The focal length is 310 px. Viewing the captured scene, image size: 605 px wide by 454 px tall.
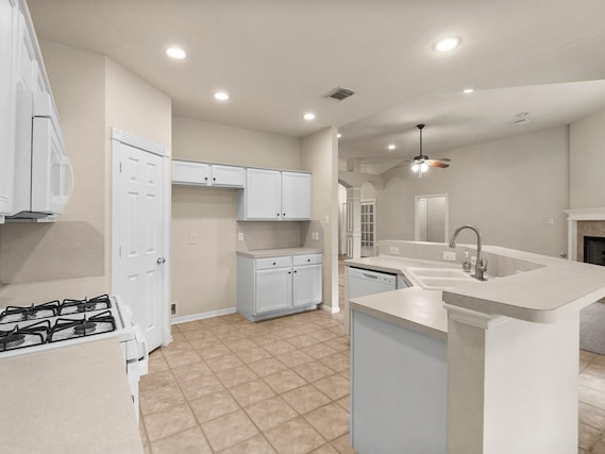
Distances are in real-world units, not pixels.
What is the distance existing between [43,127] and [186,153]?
3.07m

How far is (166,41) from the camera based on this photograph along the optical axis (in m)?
2.28

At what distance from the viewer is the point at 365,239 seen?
9.80 m

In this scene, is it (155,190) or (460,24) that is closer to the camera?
(460,24)

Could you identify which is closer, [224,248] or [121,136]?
[121,136]

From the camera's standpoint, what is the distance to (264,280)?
3961 mm

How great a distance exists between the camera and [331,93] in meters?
3.15

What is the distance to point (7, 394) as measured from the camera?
30.3 inches

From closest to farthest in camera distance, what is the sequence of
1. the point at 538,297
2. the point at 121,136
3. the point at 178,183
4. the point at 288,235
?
the point at 538,297, the point at 121,136, the point at 178,183, the point at 288,235

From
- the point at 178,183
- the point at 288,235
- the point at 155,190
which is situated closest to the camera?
the point at 155,190

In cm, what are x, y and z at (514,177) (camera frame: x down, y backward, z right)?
(-93, -572, 397)

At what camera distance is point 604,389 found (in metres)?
2.31

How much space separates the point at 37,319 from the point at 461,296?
5.61ft

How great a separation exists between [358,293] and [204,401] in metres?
1.62

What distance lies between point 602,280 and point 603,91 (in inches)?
166

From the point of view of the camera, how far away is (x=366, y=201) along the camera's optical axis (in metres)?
9.48

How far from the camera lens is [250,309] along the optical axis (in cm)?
398

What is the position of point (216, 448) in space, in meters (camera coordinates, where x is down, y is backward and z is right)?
(1.26, -1.77, -0.49)

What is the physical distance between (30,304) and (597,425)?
3413mm

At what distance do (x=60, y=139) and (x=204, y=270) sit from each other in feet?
8.85

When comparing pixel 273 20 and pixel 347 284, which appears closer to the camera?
pixel 273 20

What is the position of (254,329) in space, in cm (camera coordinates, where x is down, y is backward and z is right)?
(122, -370, -57)

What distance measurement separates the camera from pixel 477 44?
2.23 m
